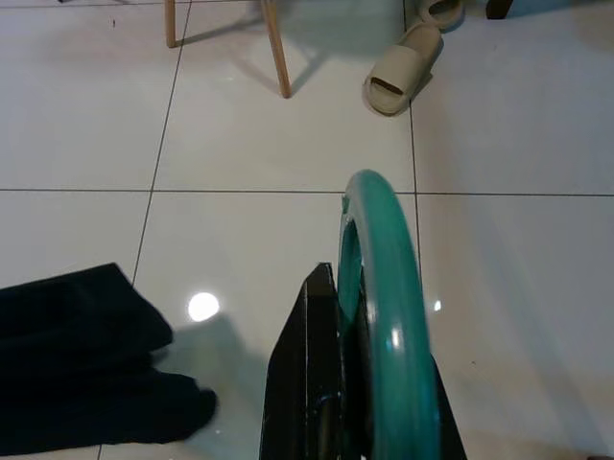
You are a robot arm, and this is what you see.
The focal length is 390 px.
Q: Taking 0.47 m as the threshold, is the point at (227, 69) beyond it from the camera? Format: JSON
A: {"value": true}
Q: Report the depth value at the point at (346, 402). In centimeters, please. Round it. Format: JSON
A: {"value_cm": 7}
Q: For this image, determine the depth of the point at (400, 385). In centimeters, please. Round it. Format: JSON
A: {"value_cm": 6}
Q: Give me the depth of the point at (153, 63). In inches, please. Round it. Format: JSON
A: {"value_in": 40}
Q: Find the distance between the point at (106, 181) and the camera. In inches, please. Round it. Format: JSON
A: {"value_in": 35}
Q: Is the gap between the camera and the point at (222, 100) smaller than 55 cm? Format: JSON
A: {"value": false}
